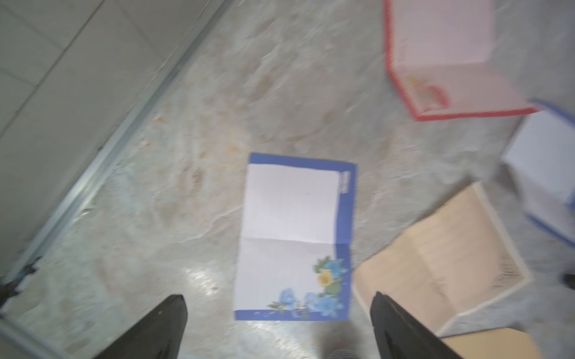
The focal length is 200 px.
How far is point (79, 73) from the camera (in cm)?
17.4
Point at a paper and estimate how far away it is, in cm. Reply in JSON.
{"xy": [452, 264], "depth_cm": 23.7}
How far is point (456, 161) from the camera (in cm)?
23.4
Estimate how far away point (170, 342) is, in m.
0.08
